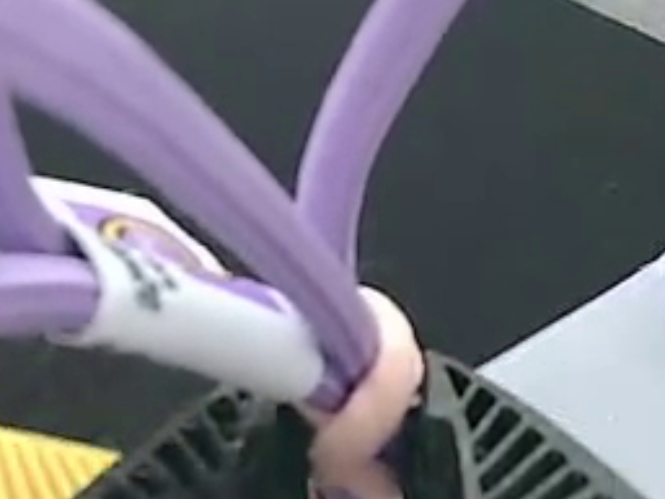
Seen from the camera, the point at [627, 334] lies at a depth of 33.6 centimetres.
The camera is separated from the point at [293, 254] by 10.6 centimetres.
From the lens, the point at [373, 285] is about 34.2 centimetres away.
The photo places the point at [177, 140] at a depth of 9.1 centimetres.
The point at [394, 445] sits 12.4 centimetres from the camera.
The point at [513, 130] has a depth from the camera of 39.5 centimetres.
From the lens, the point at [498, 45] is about 42.9 centimetres away.
